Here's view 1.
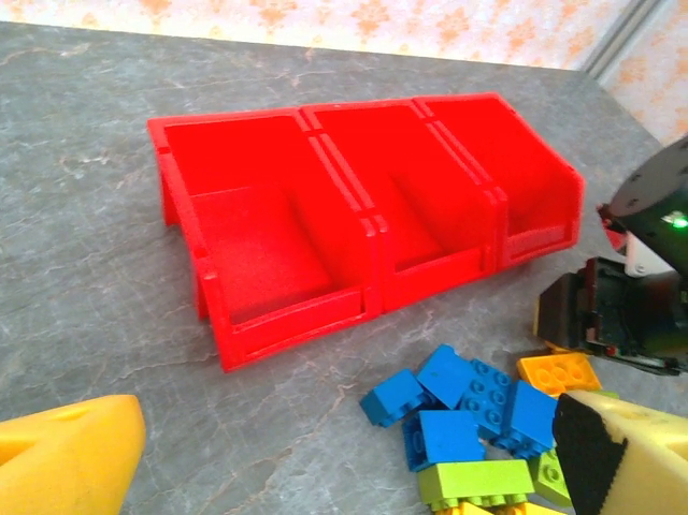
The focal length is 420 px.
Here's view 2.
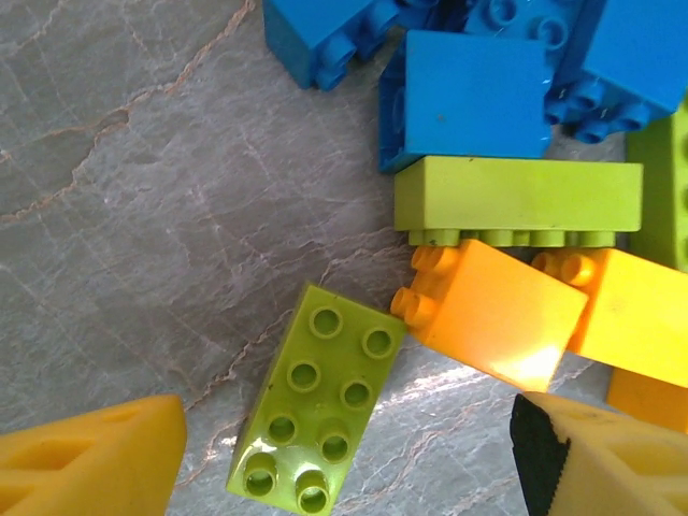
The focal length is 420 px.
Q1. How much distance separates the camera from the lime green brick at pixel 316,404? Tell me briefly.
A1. 122 mm, roughly.

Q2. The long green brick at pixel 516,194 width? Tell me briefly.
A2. About 25 mm.

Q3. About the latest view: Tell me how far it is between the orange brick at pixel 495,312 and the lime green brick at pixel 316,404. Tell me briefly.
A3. Just about 56 mm.

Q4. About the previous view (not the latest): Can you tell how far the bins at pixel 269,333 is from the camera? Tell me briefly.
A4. About 272 mm.

